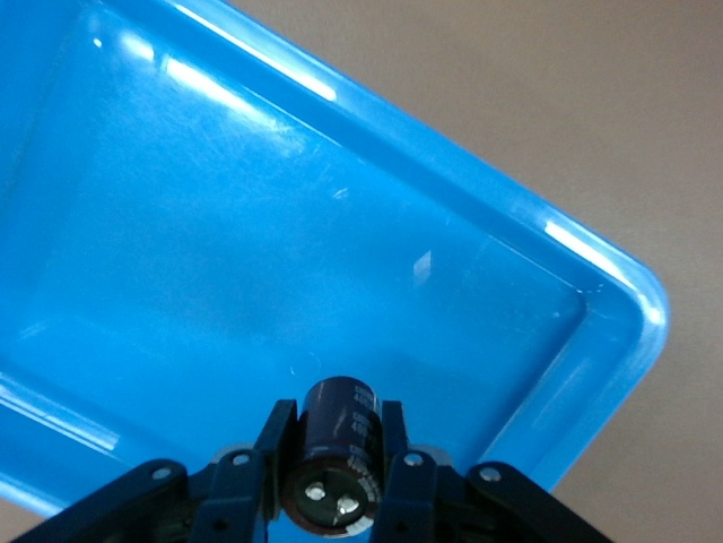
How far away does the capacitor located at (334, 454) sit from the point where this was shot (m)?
0.126
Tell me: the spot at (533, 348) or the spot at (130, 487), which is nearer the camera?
spot at (130, 487)
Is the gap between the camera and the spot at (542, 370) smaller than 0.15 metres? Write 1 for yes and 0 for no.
0
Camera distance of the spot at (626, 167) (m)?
0.211
